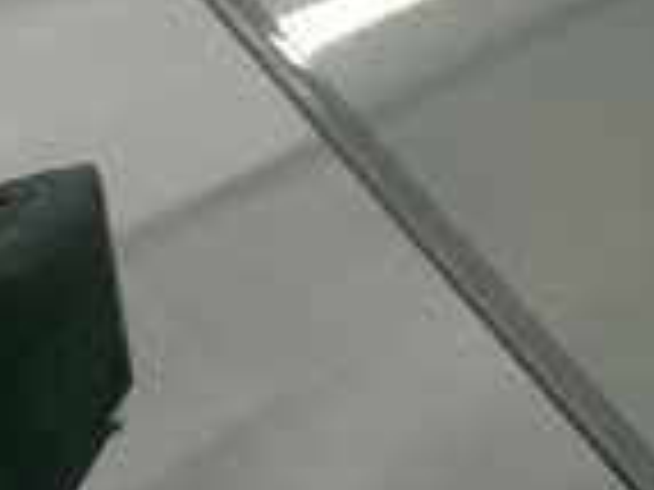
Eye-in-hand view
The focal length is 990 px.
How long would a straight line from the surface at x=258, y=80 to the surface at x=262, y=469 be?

Around 6 centimetres.

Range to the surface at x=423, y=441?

That's 13 centimetres.

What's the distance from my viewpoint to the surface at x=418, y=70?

Depth: 17 centimetres.

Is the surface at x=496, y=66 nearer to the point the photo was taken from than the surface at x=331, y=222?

No

